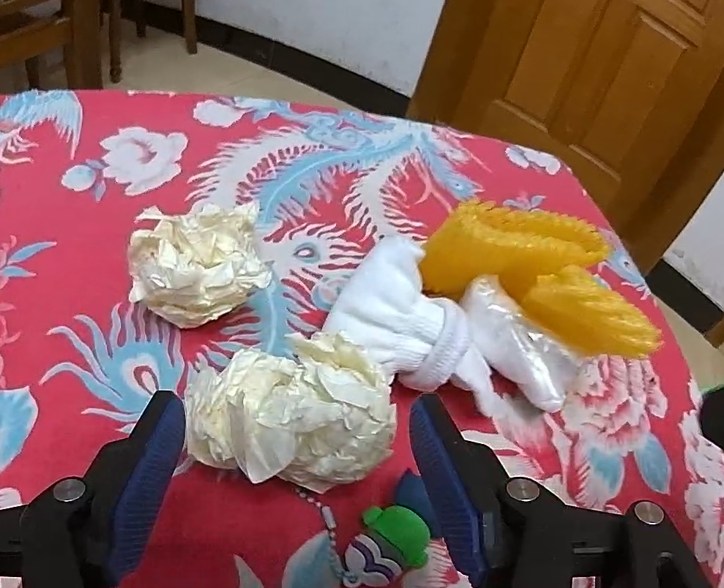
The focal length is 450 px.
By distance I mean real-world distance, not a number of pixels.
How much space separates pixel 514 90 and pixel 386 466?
155.6cm

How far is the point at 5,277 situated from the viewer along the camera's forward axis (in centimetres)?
17.2

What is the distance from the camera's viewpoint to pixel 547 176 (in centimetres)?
38.9

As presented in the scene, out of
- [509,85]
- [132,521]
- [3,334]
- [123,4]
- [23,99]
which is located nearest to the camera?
[132,521]

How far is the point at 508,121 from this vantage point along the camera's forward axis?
148.7 cm

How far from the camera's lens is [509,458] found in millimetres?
193

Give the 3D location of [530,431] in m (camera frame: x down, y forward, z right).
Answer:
(0.067, 0.205, 0.084)

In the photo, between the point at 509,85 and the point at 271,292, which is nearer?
the point at 271,292

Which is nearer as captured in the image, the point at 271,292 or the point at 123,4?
the point at 271,292

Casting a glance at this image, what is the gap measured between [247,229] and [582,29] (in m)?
1.486

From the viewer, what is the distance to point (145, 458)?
8.4 cm

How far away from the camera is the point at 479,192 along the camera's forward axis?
1.084 feet

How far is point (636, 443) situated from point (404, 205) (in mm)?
210

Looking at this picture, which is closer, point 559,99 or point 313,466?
point 313,466

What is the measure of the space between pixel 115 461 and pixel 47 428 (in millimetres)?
95

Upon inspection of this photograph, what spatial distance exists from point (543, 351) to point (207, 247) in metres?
0.157

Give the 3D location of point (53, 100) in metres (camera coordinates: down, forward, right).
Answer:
(-0.154, 0.270, -0.237)

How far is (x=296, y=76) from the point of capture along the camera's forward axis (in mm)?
1561

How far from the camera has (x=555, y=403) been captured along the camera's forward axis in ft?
0.647

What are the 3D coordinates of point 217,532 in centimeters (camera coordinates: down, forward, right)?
(8.6, 14.0, -4.9)

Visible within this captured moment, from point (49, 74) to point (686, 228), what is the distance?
7.338ft

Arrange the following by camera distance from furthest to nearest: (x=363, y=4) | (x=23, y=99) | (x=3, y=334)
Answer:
1. (x=363, y=4)
2. (x=23, y=99)
3. (x=3, y=334)

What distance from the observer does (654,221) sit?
1.238 metres
